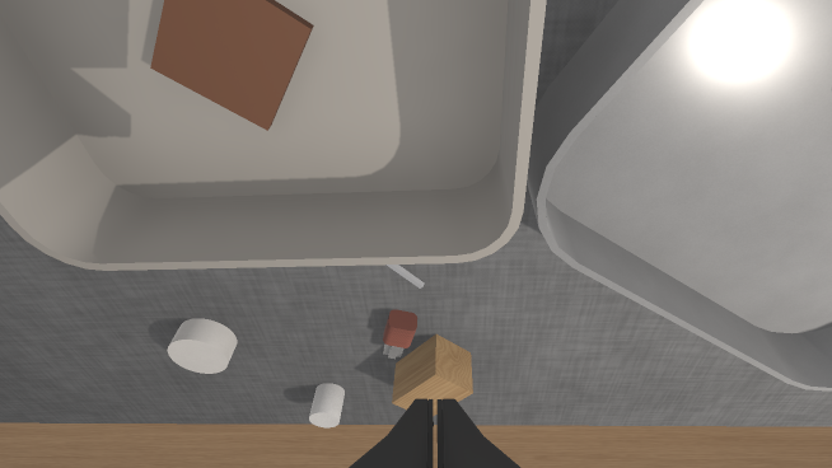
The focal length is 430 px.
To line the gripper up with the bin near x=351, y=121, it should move 3.6 cm to the left and 6.7 cm up.
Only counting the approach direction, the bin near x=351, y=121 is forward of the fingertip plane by 10.0 cm.
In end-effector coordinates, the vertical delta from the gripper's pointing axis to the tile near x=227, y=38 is 9.7 cm up.
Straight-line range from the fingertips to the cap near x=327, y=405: 22.3 cm.
